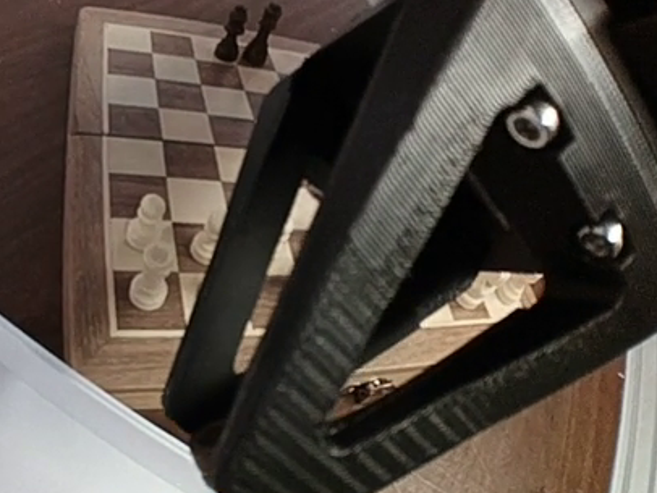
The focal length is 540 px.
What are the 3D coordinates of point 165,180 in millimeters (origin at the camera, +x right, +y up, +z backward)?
(-84, 35, -273)

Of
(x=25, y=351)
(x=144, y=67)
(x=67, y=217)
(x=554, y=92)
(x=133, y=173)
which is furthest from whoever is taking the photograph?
(x=144, y=67)

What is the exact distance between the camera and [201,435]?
0.323 ft

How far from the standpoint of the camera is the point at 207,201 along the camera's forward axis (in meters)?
0.277

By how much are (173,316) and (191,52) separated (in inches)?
8.26

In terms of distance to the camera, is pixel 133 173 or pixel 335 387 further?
pixel 133 173

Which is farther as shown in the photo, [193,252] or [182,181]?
[182,181]

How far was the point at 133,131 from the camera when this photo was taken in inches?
11.19

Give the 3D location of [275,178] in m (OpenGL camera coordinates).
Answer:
(-0.011, 0.014, -0.108)

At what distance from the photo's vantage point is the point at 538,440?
0.310 meters

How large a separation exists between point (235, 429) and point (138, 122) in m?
0.262

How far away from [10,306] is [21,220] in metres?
0.051

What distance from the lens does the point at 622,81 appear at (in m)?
0.067

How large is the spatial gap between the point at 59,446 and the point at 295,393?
177 mm

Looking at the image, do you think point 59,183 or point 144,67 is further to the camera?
point 144,67

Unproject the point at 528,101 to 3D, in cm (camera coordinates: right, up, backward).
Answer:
(2.6, 1.8, -6.5)

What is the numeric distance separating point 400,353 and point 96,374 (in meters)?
0.149

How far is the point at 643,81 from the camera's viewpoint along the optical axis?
0.069m

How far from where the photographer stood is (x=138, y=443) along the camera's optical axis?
7.45 inches

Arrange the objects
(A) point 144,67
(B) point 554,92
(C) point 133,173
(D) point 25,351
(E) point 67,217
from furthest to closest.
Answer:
(A) point 144,67, (C) point 133,173, (E) point 67,217, (D) point 25,351, (B) point 554,92

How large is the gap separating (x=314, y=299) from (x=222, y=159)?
250 millimetres

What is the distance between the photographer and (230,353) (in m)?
0.103

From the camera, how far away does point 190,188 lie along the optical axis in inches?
10.91
